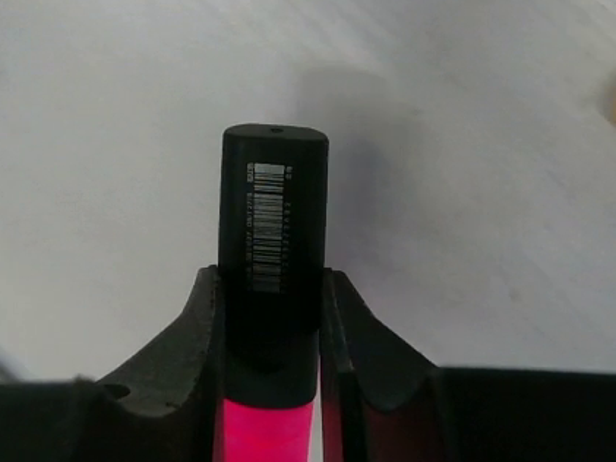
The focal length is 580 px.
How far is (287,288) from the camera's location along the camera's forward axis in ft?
0.444

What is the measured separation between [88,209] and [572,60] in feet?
0.542

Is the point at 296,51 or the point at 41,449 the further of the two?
the point at 296,51

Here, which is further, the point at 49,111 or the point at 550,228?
the point at 49,111

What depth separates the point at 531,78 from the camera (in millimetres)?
145

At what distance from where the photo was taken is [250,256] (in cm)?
13.2

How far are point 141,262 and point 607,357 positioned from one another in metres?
0.156

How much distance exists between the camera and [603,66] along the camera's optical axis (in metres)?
0.139

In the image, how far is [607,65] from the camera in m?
0.139

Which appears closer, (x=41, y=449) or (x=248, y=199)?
(x=41, y=449)

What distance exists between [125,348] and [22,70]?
11.4cm

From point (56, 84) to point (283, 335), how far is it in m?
0.121

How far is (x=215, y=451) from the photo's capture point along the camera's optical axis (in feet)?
0.343

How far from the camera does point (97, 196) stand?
20.5 cm

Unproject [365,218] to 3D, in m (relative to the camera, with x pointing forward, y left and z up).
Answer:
(0.176, -0.017, 0.004)

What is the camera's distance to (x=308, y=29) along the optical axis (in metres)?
0.157

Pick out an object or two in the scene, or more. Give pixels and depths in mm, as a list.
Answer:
- pink highlighter [274, 206]: 128 mm

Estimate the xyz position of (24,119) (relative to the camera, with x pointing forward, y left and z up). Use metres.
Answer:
(0.201, 0.103, 0.041)
